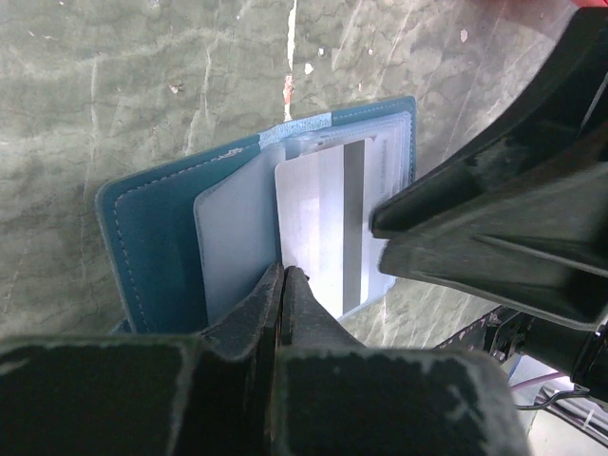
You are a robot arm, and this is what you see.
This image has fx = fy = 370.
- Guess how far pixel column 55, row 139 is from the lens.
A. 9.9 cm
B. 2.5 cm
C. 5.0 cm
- A
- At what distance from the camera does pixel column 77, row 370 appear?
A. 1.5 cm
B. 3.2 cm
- B
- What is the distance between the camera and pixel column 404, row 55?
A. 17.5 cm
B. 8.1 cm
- A
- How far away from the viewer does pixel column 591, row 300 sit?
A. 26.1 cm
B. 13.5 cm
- B
